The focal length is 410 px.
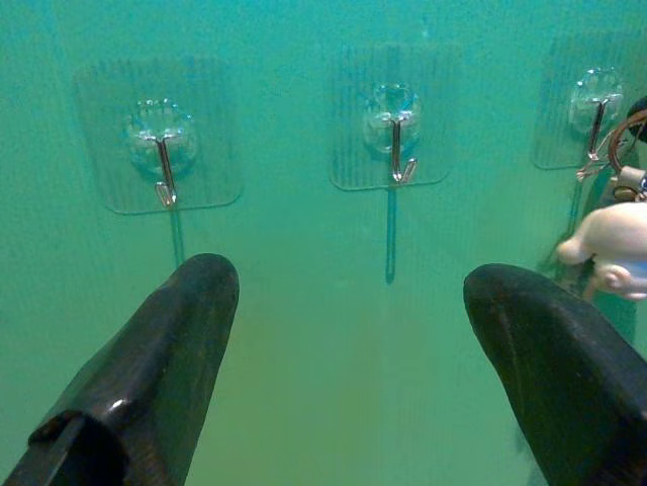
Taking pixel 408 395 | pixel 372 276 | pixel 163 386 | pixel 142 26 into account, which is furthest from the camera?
pixel 408 395

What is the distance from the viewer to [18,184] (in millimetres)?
144

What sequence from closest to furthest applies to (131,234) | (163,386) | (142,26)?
(163,386) → (142,26) → (131,234)

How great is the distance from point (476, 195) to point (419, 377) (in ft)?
0.327

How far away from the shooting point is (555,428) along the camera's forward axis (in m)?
0.068

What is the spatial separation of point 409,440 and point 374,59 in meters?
0.201

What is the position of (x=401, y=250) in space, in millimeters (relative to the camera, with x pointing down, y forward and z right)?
(2, 186, 34)

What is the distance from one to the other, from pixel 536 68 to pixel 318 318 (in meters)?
0.139

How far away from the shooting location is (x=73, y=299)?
164mm

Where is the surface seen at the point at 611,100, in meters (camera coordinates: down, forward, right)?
(-0.062, 0.173, 0.120)

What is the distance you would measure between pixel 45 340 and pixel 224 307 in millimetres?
126

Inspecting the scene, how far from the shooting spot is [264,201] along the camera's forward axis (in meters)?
0.165

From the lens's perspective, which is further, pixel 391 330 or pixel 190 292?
pixel 391 330

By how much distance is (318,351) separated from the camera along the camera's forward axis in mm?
199

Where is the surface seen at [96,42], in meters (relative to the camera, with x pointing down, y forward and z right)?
(-0.067, 0.133, -0.075)

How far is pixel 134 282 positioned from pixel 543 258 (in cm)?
18.7

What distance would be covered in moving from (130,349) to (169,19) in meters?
0.119

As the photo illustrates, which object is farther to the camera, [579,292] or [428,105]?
[579,292]

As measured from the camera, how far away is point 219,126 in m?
0.151

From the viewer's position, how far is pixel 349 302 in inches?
7.55

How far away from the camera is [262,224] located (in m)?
0.169

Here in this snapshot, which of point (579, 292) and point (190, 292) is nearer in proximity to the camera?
point (190, 292)

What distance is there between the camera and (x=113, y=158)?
0.147 metres
